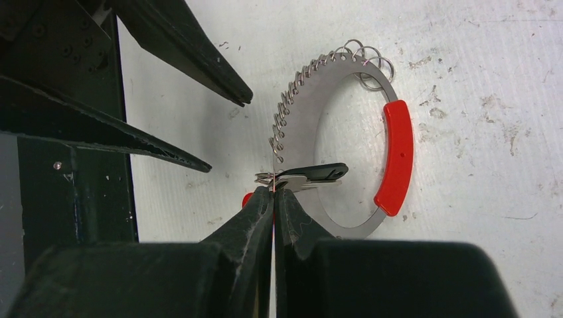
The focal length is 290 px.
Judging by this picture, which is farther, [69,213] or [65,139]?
[69,213]

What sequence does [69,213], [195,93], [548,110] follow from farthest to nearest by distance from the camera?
[69,213] > [195,93] > [548,110]

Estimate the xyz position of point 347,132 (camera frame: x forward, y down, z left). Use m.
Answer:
(0.215, -0.019, -0.051)

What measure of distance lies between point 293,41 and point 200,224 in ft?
0.555

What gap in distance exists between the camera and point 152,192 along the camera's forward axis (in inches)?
10.08

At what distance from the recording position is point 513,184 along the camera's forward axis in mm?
185

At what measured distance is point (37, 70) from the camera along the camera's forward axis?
0.377 ft

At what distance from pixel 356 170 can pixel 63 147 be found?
0.926ft

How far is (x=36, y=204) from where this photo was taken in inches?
11.32

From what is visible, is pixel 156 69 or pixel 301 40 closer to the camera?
pixel 301 40

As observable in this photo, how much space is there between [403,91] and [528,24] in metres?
0.088

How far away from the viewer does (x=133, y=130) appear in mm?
119

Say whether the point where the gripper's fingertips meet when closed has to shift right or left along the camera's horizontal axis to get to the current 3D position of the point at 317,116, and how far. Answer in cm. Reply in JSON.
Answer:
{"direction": "right", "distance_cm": 2.8}

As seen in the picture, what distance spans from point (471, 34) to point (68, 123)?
0.241 meters

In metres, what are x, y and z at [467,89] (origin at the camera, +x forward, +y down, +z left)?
(0.196, -0.048, -0.129)

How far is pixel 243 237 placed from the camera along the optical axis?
8.1 cm

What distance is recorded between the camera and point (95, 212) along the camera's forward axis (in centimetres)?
27.0

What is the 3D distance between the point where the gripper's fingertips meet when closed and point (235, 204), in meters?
0.093

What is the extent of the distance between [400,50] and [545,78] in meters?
0.092

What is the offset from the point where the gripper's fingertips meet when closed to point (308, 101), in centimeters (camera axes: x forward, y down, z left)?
(4.1, -5.6, -2.2)

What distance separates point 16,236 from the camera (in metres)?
0.292

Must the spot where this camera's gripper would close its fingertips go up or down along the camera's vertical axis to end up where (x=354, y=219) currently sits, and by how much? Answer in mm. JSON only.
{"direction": "down", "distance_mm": 26}

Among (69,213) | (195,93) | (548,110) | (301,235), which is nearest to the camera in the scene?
(301,235)

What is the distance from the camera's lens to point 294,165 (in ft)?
0.582

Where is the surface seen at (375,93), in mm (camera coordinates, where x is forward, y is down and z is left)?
(212, -48, -71)

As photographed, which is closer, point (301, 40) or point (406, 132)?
point (406, 132)

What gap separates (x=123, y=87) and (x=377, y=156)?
242 mm
